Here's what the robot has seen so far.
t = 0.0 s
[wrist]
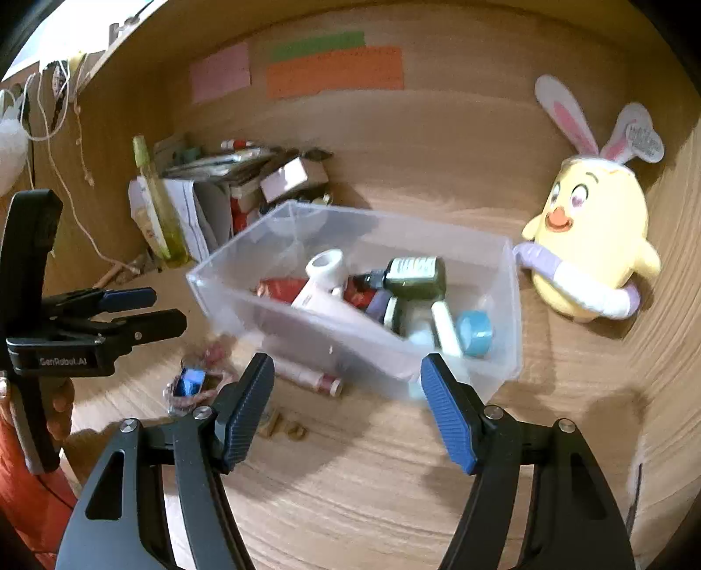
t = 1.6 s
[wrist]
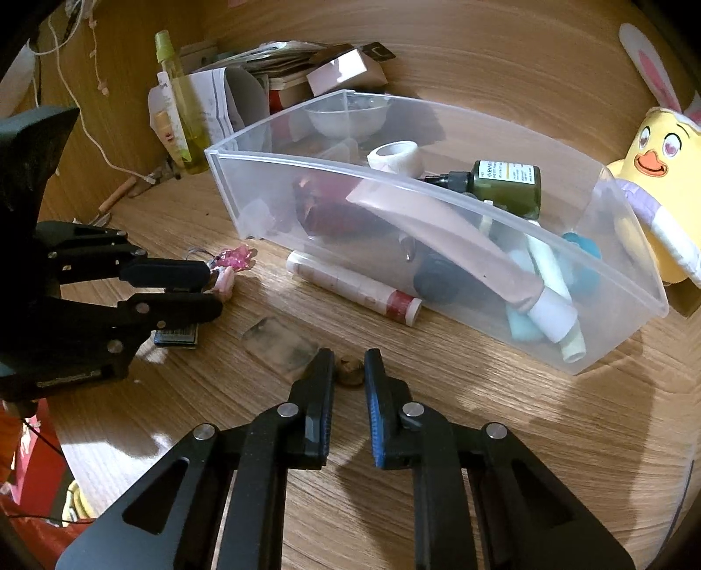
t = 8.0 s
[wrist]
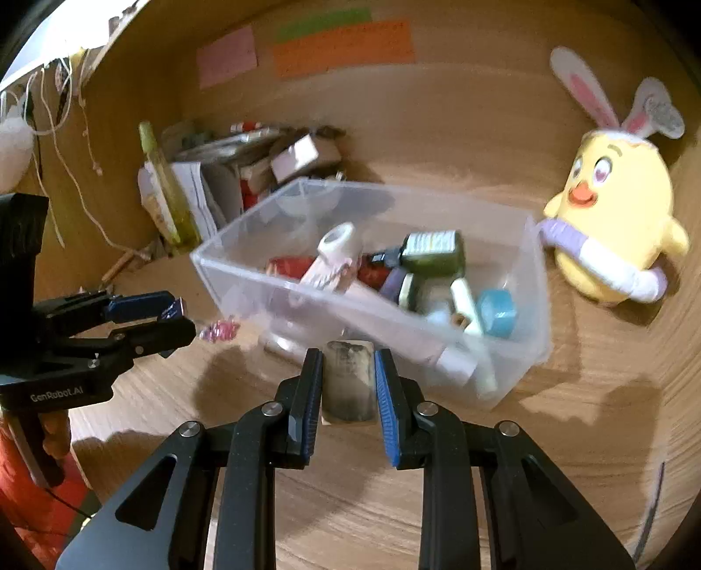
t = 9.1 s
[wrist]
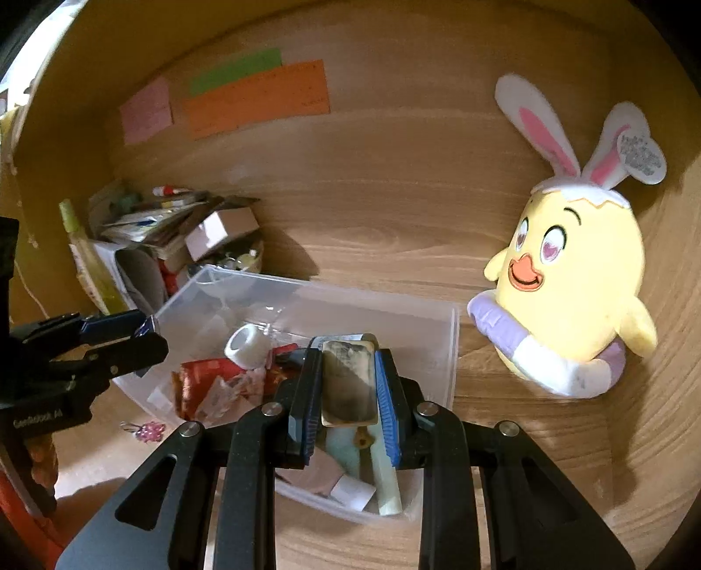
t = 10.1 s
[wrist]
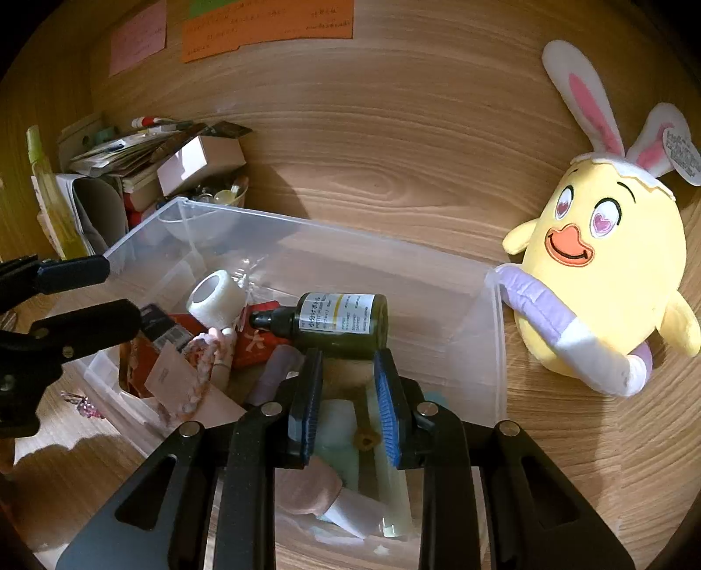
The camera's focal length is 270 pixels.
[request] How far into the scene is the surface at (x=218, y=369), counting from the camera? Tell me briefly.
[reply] The surface at (x=218, y=369) sits 144 millimeters from the camera.
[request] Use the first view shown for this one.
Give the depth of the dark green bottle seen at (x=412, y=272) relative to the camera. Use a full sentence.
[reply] The dark green bottle seen at (x=412, y=272) appears at a camera distance of 242 millimeters.
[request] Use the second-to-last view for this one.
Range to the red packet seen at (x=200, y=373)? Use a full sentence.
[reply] The photo places the red packet seen at (x=200, y=373) at a depth of 215 millimeters.
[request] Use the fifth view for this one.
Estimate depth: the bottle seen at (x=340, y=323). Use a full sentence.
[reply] The bottle seen at (x=340, y=323) is at a depth of 151 millimeters.
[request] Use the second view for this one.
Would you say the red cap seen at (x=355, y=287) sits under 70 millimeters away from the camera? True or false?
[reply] False
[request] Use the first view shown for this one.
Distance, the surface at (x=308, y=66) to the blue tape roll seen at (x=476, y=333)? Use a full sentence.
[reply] The straight-line distance between the surface at (x=308, y=66) and the blue tape roll seen at (x=476, y=333) is 395 millimeters.
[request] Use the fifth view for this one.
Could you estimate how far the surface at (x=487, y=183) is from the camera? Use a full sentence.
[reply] From where the picture was taken, the surface at (x=487, y=183) is about 222 millimeters away.
